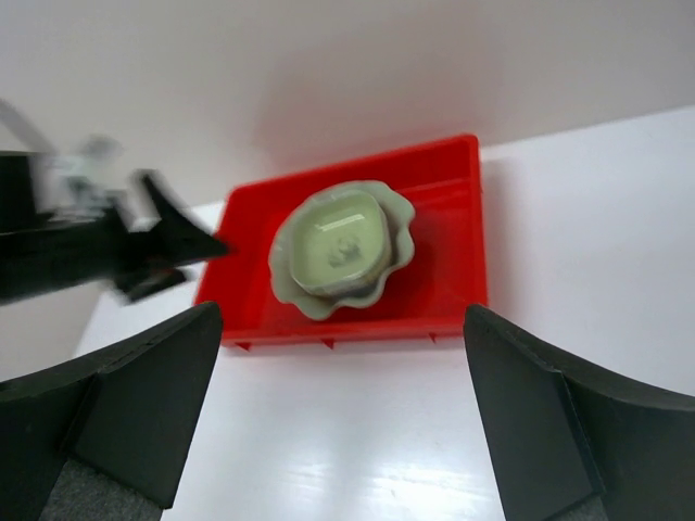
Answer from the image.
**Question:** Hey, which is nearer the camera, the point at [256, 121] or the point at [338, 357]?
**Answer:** The point at [338, 357].

